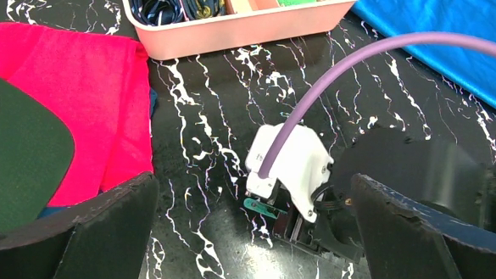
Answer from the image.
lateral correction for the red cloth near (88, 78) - Left
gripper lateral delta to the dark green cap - 23 centimetres to the left
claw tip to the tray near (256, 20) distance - 30 centimetres
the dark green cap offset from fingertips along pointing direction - 13 centimetres
